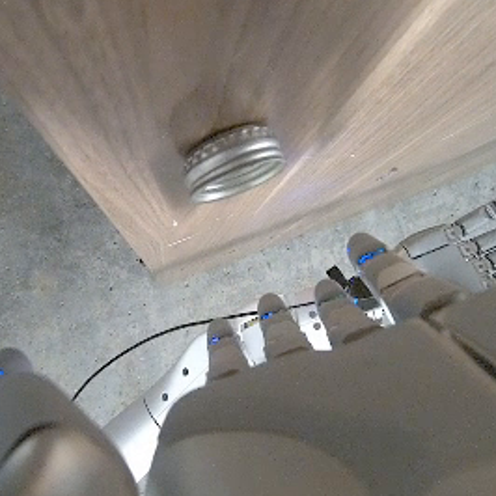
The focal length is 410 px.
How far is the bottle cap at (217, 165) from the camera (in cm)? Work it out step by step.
Real size ≈ 3.5 cm
Edge pixels: (185, 179), (278, 142)
Size in pixels = √((278 − 185)² + (179 − 142)²) = 100 px
Depth = focal length × real size ÷ size in pixels = 410 × 3.5 ÷ 100 = 14.3 cm
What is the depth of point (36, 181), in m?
0.893
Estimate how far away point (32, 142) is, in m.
0.899
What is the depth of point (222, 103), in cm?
12.6
